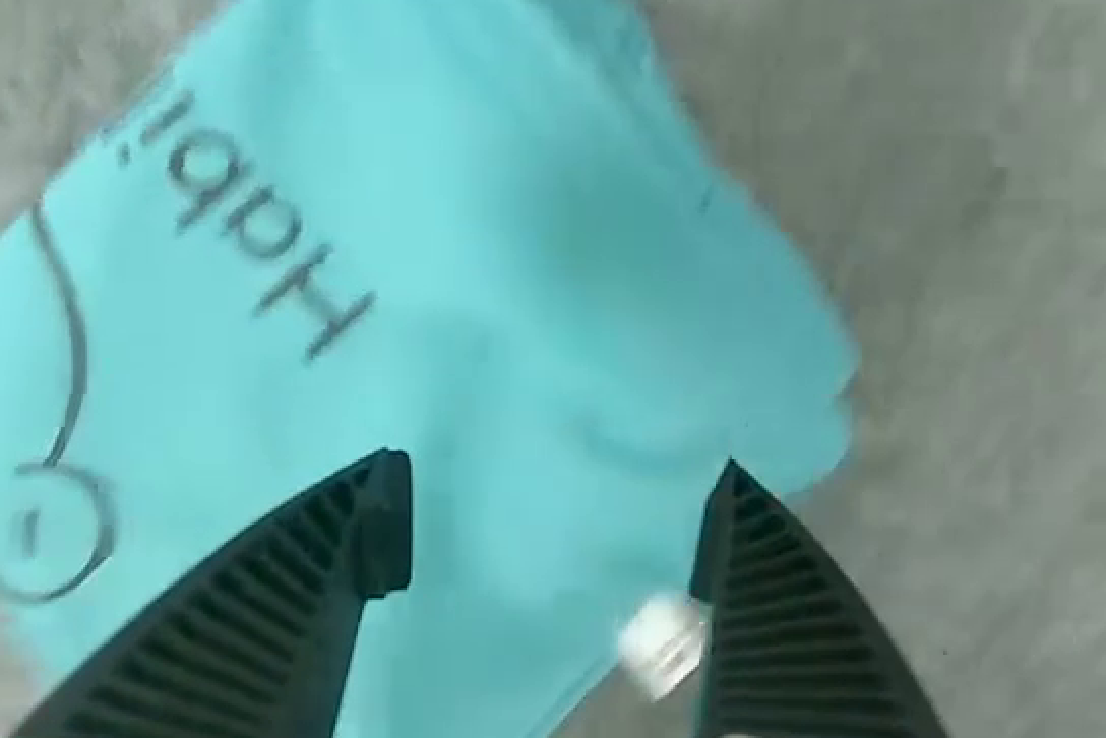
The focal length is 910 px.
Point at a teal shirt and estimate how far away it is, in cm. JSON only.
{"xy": [417, 249], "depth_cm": 18.8}
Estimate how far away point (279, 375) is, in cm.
19.2
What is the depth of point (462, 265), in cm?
18.7
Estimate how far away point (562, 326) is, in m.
0.187
